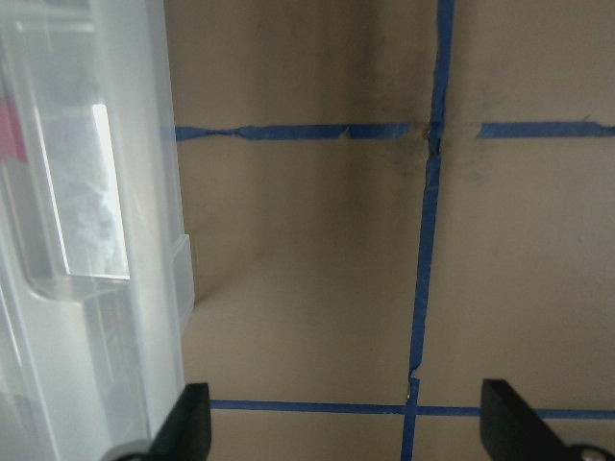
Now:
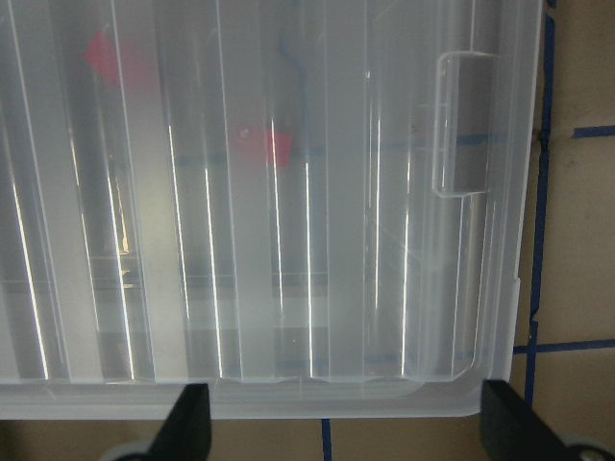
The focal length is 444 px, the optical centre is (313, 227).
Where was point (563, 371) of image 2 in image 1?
[452, 439]
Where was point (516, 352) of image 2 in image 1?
[388, 412]
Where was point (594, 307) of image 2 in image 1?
[497, 370]
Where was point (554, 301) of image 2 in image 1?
[443, 356]
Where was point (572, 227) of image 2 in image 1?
[471, 264]
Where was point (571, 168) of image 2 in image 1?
[473, 183]
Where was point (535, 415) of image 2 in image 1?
on the gripper
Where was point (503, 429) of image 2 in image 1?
on the gripper
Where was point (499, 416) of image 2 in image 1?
on the gripper
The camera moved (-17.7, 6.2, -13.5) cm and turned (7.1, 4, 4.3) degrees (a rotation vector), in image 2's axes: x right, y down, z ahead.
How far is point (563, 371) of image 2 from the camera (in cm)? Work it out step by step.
Match in image 1: (452, 439)
Lens distortion: small
Corrected for the turn = (452, 439) rotated by (-7.1, -4, -4.3) degrees = (445, 495)
Disparity in y = 495 - 371 = 124 px
Pixels from centre = 495 - 227 = 268 px
Depth = (focal length * move down - pixels from centre * move ahead) / disparity = (444 * 6.2 - 268 * (-13.5)) / 124 = (2752.8 - (-3618)) / 124 = 6370.8 / 124 = 51.4 cm
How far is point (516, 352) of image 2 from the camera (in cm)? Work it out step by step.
Match in image 1: (388, 412)
Lens distortion: small
Corrected for the turn = (388, 412) rotated by (-7.1, -4, -4.3) degrees = (376, 472)
Disparity in x = 376 - 516 = -140 px
Pixels from centre = 376 - 313 = 63 px
Depth = (focal length * move right - pixels from centre * move ahead) / disparity = (444 * (-17.7) - 63 * (-13.5)) / (-140) = (-7858.8 - (-850.5)) / (-140) = -7008.3 / (-140) = 50.1 cm
